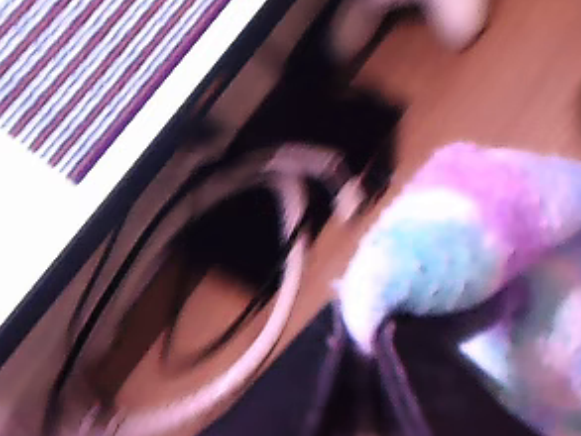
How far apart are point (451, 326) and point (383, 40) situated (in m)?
0.630

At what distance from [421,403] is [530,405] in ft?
0.136

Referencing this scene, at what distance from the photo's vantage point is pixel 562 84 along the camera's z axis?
55.0 cm

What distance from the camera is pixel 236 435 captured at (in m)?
0.094

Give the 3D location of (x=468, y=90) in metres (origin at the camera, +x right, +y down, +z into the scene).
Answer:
(0.124, -0.088, 0.612)

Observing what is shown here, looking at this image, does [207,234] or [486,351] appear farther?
[207,234]

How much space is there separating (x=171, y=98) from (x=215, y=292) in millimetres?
152

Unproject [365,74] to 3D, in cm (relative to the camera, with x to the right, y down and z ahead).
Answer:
(6.1, -11.6, 71.4)

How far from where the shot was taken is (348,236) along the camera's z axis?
60.0 cm

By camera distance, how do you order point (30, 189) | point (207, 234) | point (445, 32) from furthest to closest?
point (207, 234), point (445, 32), point (30, 189)

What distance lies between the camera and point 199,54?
597 millimetres

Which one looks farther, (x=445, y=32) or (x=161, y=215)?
(x=161, y=215)

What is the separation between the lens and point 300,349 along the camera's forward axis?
0.376 feet

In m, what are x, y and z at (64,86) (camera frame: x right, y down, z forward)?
(-0.140, -0.082, 0.560)

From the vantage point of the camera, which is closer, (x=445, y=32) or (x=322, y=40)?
(x=445, y=32)

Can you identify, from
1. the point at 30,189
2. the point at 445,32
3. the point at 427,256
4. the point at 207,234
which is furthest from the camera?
the point at 207,234

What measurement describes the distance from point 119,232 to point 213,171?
87 mm

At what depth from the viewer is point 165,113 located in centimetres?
59.4

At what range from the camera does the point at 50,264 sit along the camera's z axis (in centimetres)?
57.6

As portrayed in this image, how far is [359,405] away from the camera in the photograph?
0.122 meters

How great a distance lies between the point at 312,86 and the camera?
0.733m

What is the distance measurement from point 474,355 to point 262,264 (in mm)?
501

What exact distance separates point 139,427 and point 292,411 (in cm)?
52.6
